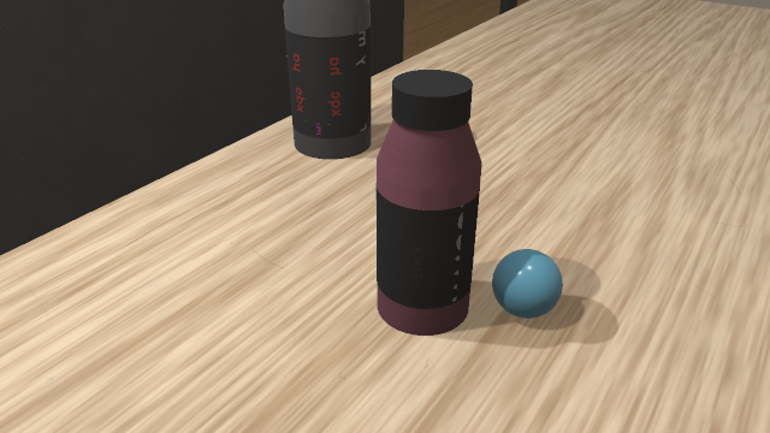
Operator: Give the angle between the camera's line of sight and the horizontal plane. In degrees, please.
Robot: 31°
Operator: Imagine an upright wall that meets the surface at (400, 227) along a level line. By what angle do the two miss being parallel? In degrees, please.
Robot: 0°
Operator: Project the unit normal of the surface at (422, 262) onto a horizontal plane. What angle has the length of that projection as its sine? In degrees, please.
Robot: 90°
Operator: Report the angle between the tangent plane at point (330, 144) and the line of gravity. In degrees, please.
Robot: 0°
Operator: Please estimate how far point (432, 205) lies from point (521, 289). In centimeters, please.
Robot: 5.9 cm
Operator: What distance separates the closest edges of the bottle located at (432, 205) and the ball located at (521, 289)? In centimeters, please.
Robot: 0.9 cm
